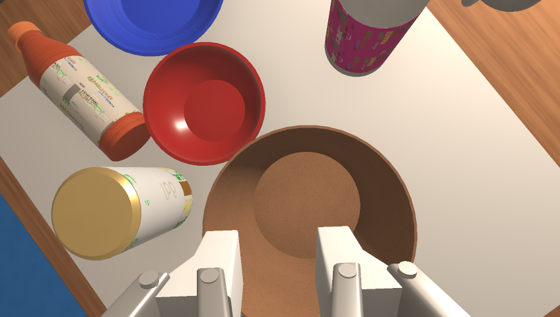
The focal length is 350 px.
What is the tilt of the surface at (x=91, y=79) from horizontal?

50°

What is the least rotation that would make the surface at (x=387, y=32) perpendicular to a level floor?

0°

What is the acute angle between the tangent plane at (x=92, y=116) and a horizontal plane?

3°

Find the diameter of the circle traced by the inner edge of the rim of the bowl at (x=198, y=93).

11 centimetres

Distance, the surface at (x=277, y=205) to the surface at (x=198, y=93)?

14 centimetres

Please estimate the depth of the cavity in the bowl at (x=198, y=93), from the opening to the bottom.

4 centimetres

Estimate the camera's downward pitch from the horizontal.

86°

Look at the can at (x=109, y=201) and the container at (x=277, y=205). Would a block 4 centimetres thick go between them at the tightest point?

Yes

